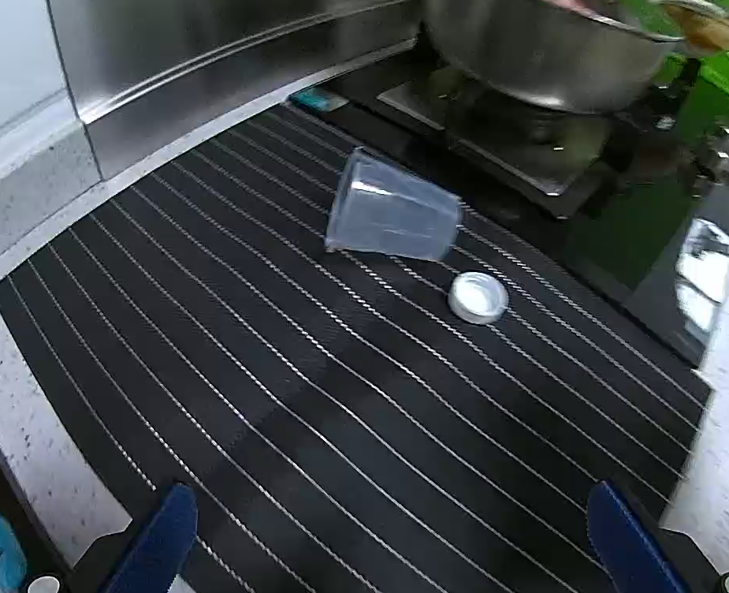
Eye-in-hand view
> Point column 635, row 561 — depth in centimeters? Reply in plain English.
Point column 635, row 561 sits 7.6 cm from the camera.
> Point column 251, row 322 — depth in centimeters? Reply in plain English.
Point column 251, row 322 sits 28.1 cm from the camera.
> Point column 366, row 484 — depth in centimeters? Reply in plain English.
Point column 366, row 484 sits 22.9 cm from the camera.
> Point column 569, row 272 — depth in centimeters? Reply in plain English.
Point column 569, row 272 sits 32.8 cm from the camera.
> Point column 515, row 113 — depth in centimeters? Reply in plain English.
Point column 515, row 113 sits 39.0 cm from the camera.
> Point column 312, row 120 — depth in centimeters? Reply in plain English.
Point column 312, row 120 sits 41.7 cm from the camera.
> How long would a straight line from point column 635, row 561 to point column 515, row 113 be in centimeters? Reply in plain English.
From point column 635, row 561 to point column 515, row 113 it is 38.7 cm.
